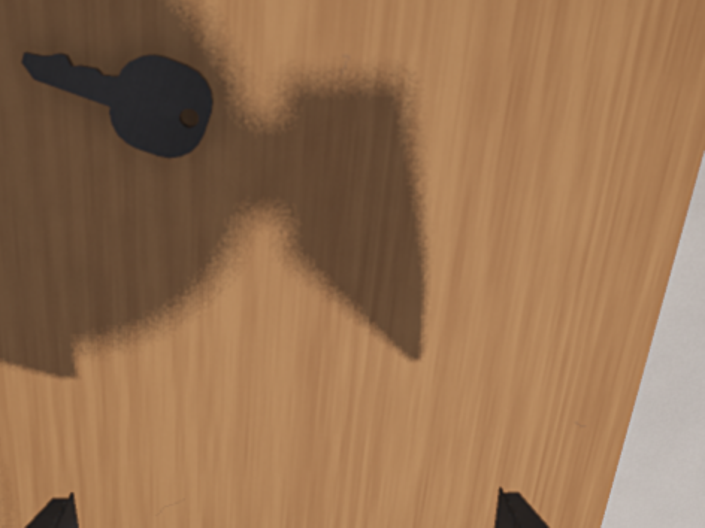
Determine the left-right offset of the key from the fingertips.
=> 0.030 m to the left
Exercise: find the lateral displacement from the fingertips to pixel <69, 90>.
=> 0.044 m to the left
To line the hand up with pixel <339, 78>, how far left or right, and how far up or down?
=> 0.011 m to the right, 0.075 m up
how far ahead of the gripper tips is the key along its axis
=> around 0.038 m
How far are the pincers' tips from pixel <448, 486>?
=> around 0.069 m
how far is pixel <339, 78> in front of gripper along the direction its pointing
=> around 0.044 m
